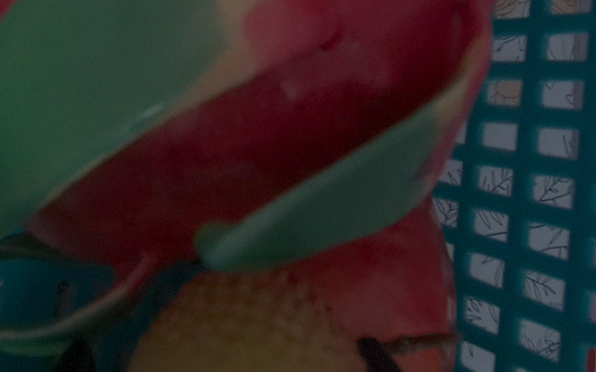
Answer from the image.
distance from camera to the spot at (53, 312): 0.135 metres
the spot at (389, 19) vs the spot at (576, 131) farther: The spot at (576, 131)
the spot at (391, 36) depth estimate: 0.061 metres
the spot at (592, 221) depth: 0.123 metres
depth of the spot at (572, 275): 0.127 metres
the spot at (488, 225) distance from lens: 0.142 metres
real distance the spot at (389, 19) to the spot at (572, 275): 0.090 metres
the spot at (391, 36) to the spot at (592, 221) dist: 0.084 metres
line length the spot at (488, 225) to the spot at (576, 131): 0.031 metres
